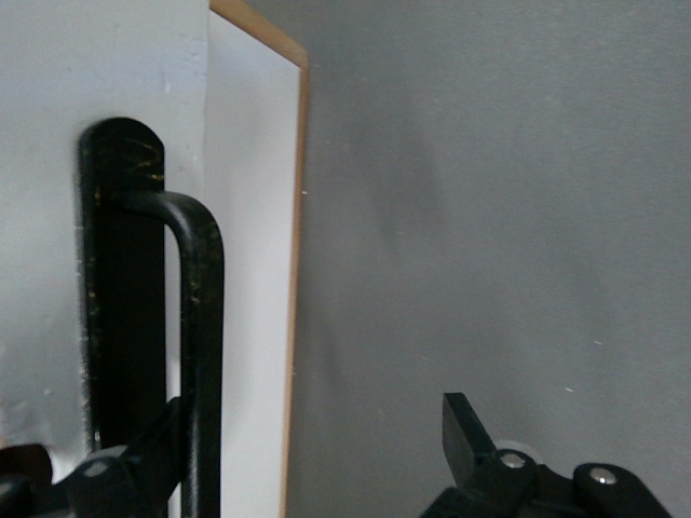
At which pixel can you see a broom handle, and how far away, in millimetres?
I don't see a broom handle.
Find the black bar handle and give the pixel.
(200, 357)
How distant is the spot at pixel (214, 233) from the spot at pixel (375, 449), in millimetres?
230 millimeters.
What is the depth value of the spot at pixel (86, 161), in millimetres?
124 millimeters.
